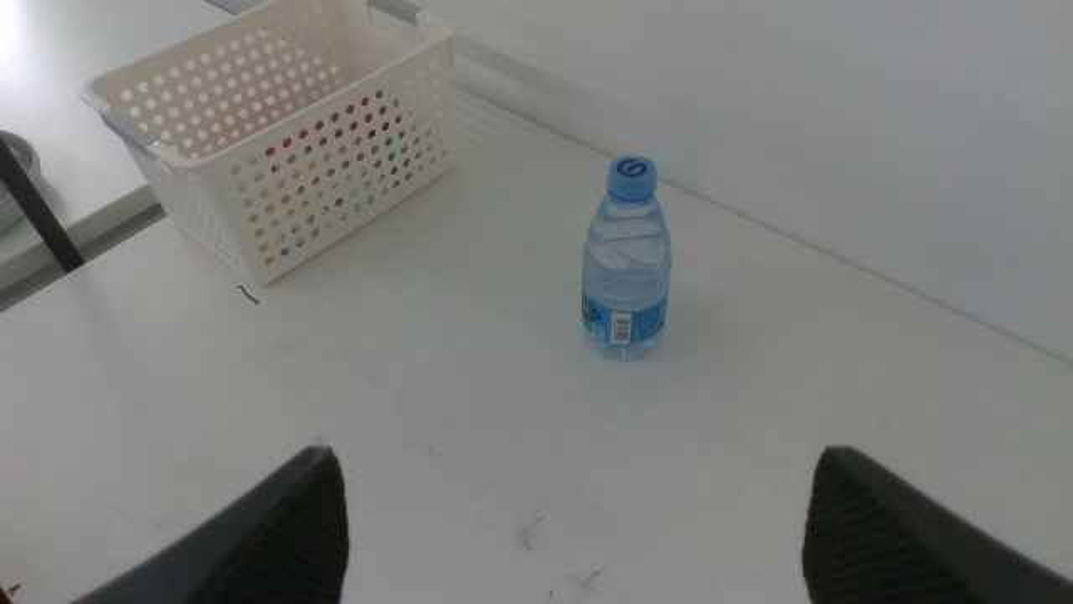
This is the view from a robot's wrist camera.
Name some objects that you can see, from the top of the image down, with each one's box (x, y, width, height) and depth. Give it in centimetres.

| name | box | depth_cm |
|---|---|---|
| white plastic basket | [82, 0, 371, 284] | 56.3 |
| blue plastic water bottle | [582, 156, 90, 203] | 51.5 |

